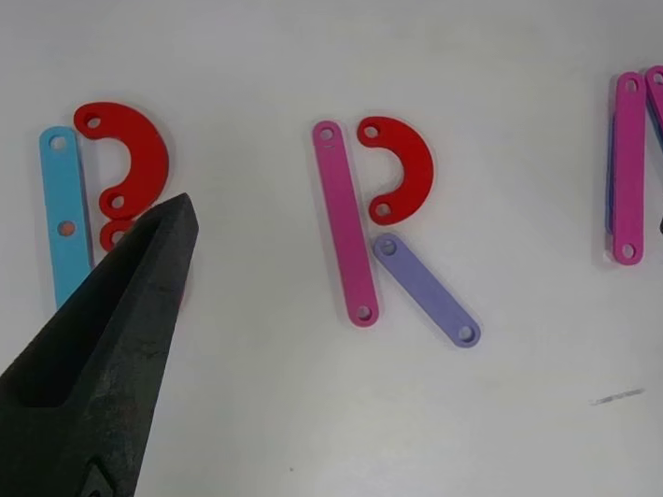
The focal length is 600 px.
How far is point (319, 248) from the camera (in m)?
0.37
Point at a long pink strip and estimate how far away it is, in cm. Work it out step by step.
Pixel: (629, 87)
Endpoints: (627, 264), (629, 73)
Size in pixels = sqrt((629 - 627)^2 + (264 - 73)^2) = 191 px
True size ≈ 13.1 cm
Depth = focal length * true size / size in pixels = 600 * 13.1 / 191 = 41.2 cm
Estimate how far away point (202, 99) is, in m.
0.37
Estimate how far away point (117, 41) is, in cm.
37.2
